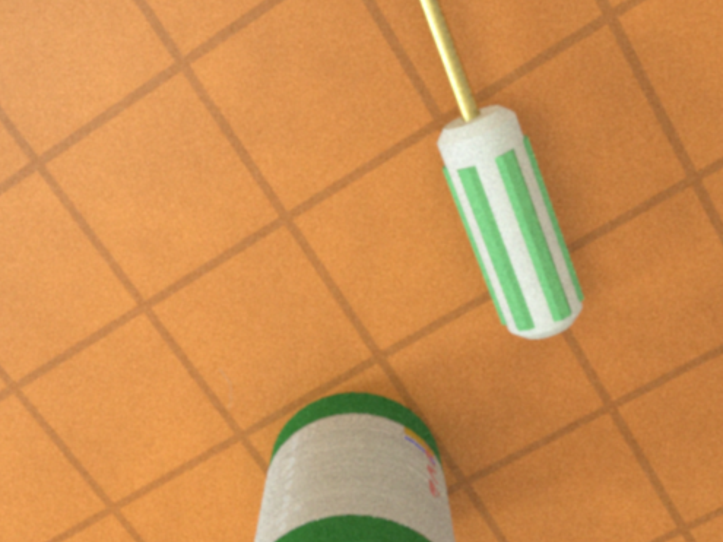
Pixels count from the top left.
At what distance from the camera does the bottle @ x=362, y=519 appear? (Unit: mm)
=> I'd estimate 211 mm.
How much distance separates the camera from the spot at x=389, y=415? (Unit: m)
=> The depth is 0.266 m.
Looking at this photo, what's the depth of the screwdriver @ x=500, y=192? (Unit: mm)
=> Approximately 234 mm.
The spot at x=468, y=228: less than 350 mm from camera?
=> Yes
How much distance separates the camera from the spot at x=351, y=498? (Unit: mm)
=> Estimated at 219 mm.
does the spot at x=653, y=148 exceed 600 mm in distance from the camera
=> No
